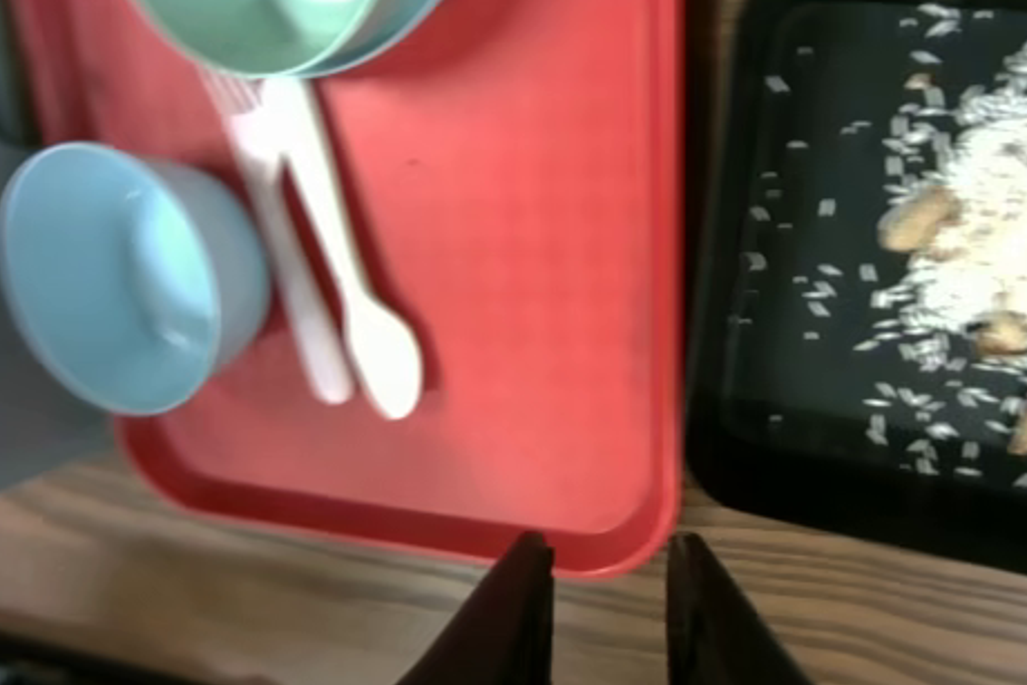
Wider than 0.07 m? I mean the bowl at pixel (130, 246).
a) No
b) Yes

b) Yes

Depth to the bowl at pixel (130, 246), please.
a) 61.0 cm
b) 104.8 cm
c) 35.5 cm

c) 35.5 cm

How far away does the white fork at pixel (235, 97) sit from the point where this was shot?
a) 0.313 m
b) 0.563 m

a) 0.313 m

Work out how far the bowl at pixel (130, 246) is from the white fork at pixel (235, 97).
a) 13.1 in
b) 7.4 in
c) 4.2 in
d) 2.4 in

c) 4.2 in

